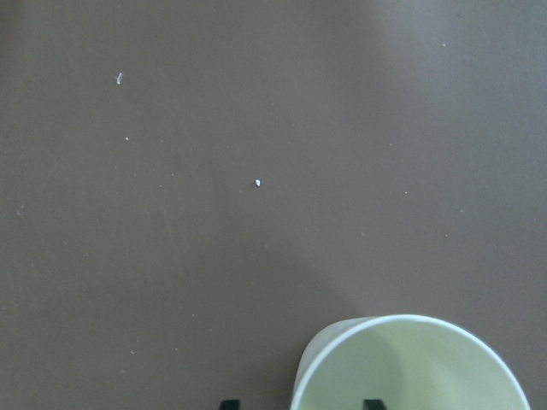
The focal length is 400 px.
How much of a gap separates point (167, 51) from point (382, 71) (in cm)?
12.7

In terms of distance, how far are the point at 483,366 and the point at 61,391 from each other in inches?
7.57

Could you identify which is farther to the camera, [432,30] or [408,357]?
[432,30]

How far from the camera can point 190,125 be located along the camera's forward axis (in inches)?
8.83

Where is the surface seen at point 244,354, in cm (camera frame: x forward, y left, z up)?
(20.4, 1.5, -7.5)

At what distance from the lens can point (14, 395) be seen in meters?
0.197

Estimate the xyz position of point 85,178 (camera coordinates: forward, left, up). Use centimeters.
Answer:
(21.7, 10.3, 1.6)

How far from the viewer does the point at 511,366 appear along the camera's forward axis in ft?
0.677

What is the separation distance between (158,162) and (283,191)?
0.071 m

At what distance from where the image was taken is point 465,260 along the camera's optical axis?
0.215 m

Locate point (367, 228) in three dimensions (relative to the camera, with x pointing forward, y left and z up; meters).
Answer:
(0.217, -0.051, -0.012)

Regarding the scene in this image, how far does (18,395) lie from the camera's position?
0.645 feet

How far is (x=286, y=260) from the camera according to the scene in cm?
21.3

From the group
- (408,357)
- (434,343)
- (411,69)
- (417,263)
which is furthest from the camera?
(411,69)

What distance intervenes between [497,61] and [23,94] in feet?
0.909

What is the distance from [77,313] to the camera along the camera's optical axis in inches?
8.06

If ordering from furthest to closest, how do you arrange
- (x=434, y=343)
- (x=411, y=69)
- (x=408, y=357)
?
(x=411, y=69)
(x=408, y=357)
(x=434, y=343)

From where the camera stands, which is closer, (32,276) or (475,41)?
(32,276)

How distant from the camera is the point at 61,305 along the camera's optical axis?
20.5 centimetres

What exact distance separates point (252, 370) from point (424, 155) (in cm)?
14.9

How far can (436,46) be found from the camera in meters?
0.238

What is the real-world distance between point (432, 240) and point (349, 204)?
49mm
